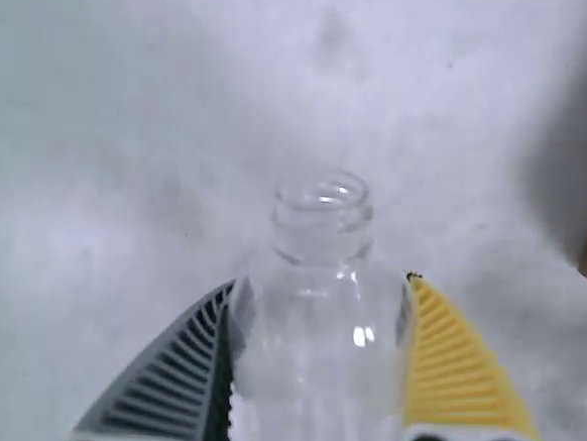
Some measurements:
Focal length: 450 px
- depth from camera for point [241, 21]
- 13.7 cm
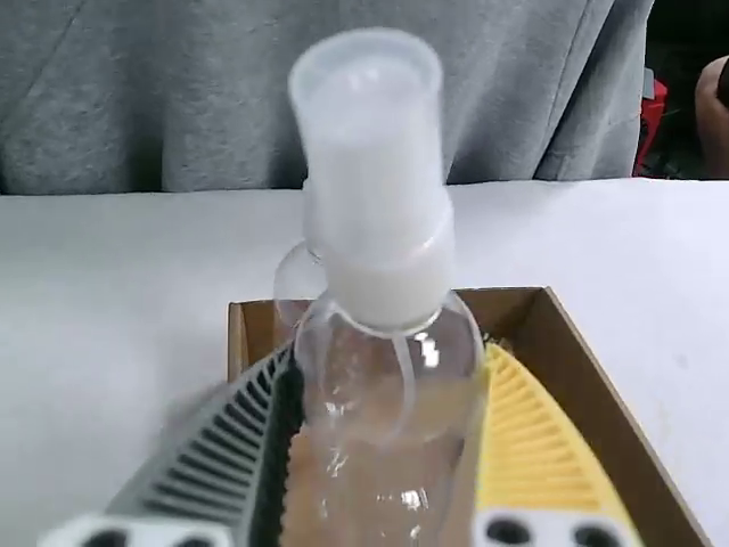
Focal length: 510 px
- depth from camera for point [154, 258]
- 35.8 cm
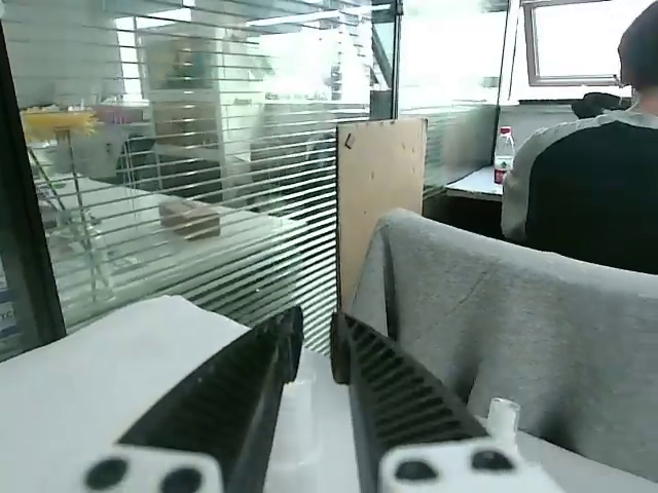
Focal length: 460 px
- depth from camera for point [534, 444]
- 46.2 cm
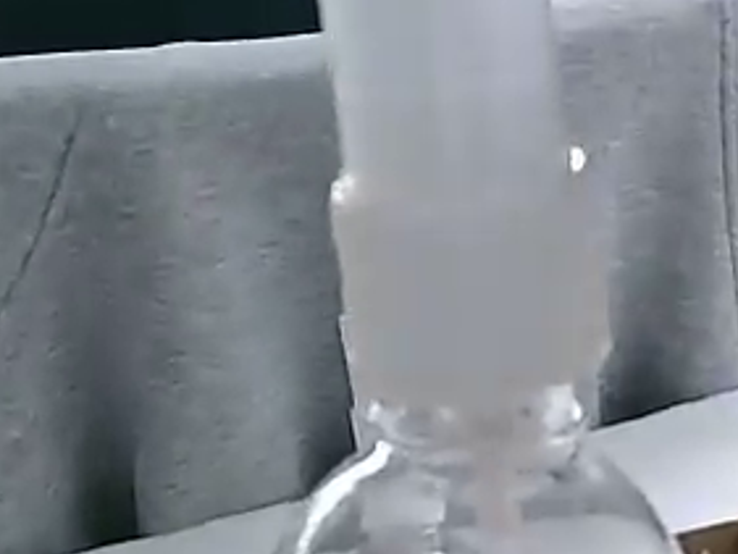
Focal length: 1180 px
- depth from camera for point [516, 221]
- 9.7 cm
